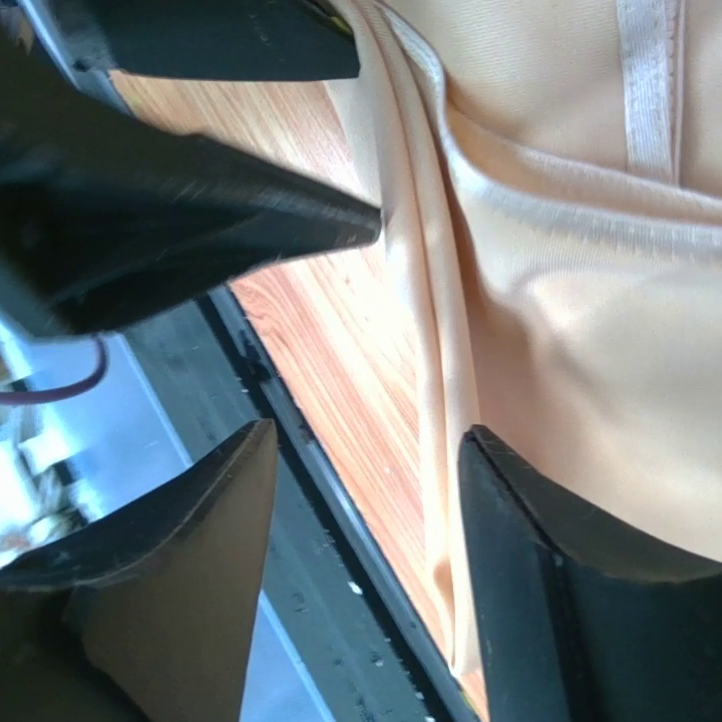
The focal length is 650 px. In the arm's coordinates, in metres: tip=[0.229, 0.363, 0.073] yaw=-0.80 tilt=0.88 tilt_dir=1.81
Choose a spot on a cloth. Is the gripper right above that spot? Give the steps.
Cloth: at (693, 184)
Spot straight below the gripper: (506, 356)
Gap right in the image ≈ 0.040 m
Gap up in the image ≈ 0.054 m
Image right, in the arm's axes = (cos(yaw), sin(yaw)) = (cos(-0.80), sin(-0.80)) = (0.697, -0.717)
Image up, in the arm's axes = (-sin(yaw), cos(yaw)) = (0.717, 0.697)
Move = gap right × image right + gap up × image up = 0.040 × (0.697, -0.717) + 0.054 × (0.717, 0.697) = (0.067, 0.009) m
Target = tip + move = (0.229, 0.363) + (0.067, 0.009) = (0.296, 0.372) m
Distance to move = √(0.067² + 0.009²) = 0.068 m
Lined up (within 0.02 m)? 0.068 ≥ 0.02, so no
